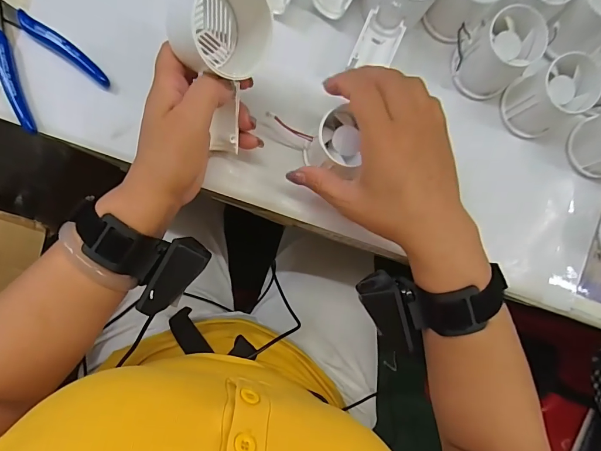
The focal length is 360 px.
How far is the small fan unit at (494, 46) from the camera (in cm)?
32.0
